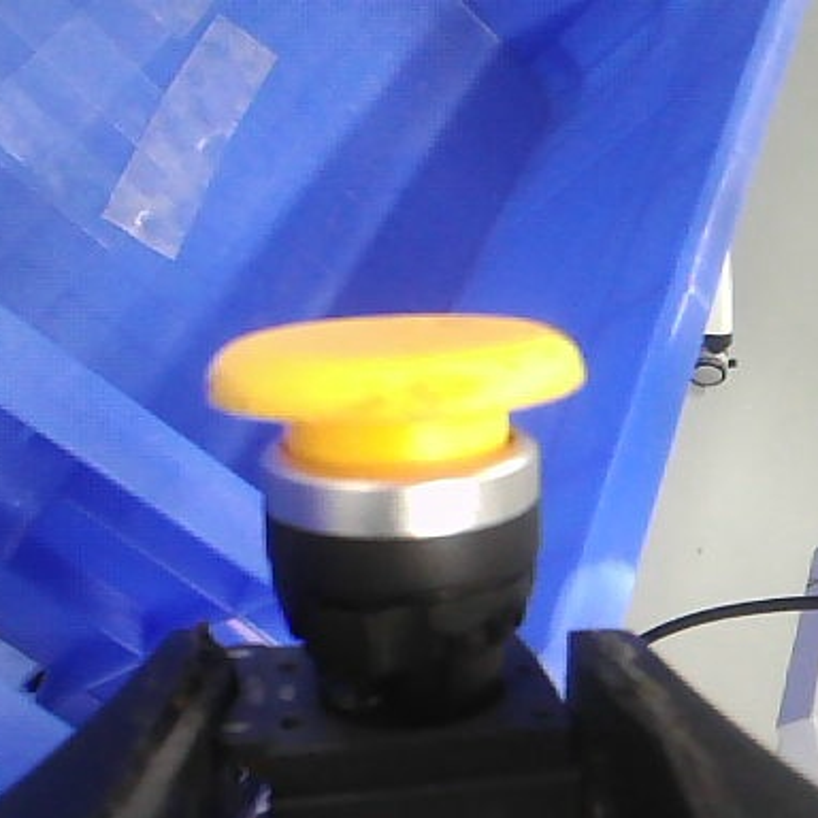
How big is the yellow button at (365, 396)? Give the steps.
Actual span ≈ 3.4 cm
Edge pixels: (211, 396), (561, 396)
Apparent span = 561 - 211 = 350 px
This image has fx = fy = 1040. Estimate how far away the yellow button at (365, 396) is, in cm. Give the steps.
Distance = focal length × actual span / apparent span = 1040 × 3.4 / 350 = 10.1 cm
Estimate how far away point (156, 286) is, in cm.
39.2
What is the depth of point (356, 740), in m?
0.105
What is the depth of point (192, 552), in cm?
19.8
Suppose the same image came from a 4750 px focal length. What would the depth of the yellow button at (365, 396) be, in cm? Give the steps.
Distance = focal length × actual span / apparent span = 4750 × 3.4 / 350 = 46.1 cm
